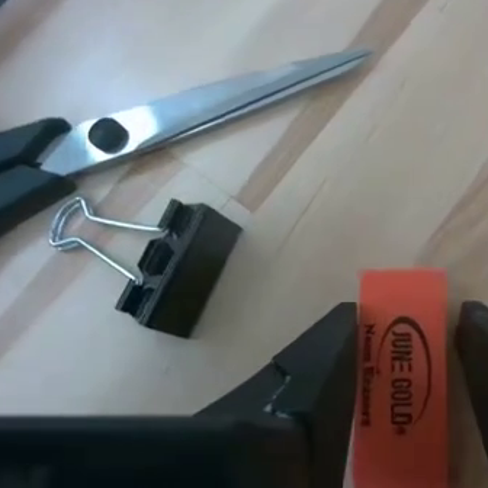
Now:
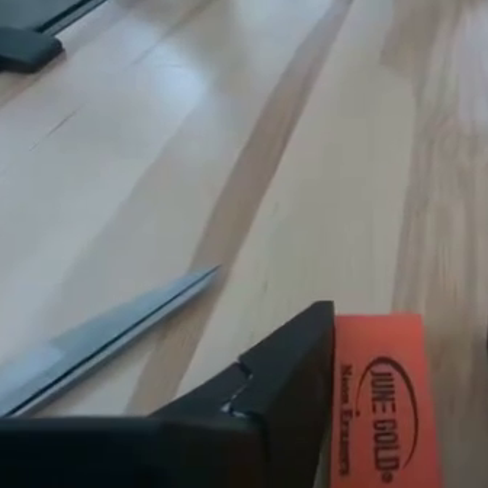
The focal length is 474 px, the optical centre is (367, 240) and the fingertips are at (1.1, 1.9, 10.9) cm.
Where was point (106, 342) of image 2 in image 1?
[264, 95]
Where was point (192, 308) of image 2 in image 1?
[339, 83]
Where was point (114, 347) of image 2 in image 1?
[267, 101]
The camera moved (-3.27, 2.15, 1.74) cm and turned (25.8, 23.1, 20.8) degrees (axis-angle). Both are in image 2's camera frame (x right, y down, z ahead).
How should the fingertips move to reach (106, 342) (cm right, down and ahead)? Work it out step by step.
Match in image 1: (264, 95)
Lens distortion: small
Corrected for the turn = (264, 95) rotated by (-25.8, -23.1, -20.8) degrees = (21, 400)
Disparity in x = 21 - 106 = -85 px
Pixels from centre = 21 - 367 = -346 px
Depth = (focal length * move right - pixels from centre * move ahead) / disparity = (474 * (-3.27) - (-346) * 1.74) / (-85) = (-1549.98 - (-602.04)) / (-85) = -947.94 / (-85) = 11.2 cm
Right of the camera = (x - centre x) * depth / focal length = (106 - 367) * 11.2 / 474 = -6.2 cm
Down from the camera = (y - centre y) * depth / focal length = (342 - 240) * 11.2 / 474 = 2.4 cm
Offset = (right, down, depth) - fingertips = (-6.2, 2.4, 11.2) - (1.1, 1.9, 10.9) = (-7.3, 0.5, 0.3) cm
Would closing now pinch that exact spot? no
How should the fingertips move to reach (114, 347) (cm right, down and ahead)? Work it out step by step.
Match in image 1: (267, 101)
Lens distortion: small
Corrected for the turn = (267, 101) rotated by (-25.8, -23.1, -20.8) degrees = (27, 405)
Disparity in x = 27 - 114 = -87 px
Pixels from centre = 27 - 367 = -340 px
Depth = (focal length * move right - pixels from centre * move ahead) / disparity = (474 * (-3.27) - (-340) * 1.74) / (-87) = (-1549.98 - (-591.6)) / (-87) = -958.38 / (-87) = 11.0 cm
Right of the camera = (x - centre x) * depth / focal length = (114 - 367) * 11.0 / 474 = -5.9 cm
Down from the camera = (y - centre y) * depth / focal length = (347 - 240) * 11.0 / 474 = 2.5 cm
Offset = (right, down, depth) - fingertips = (-5.9, 2.5, 11.0) - (1.1, 1.9, 10.9) = (-7.0, 0.6, 0.1) cm
Would closing now pinch that exact spot? no
